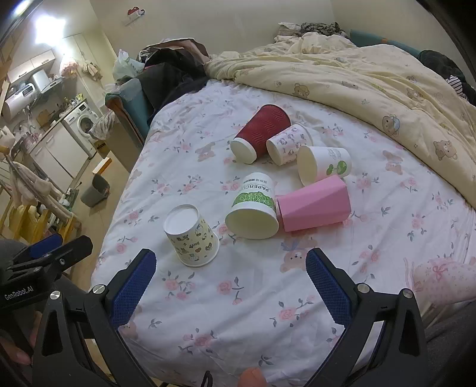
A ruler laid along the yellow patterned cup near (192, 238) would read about 94 millimetres.
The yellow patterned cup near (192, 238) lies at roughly 223 millimetres from the camera.
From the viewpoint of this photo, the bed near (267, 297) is 199 millimetres away.
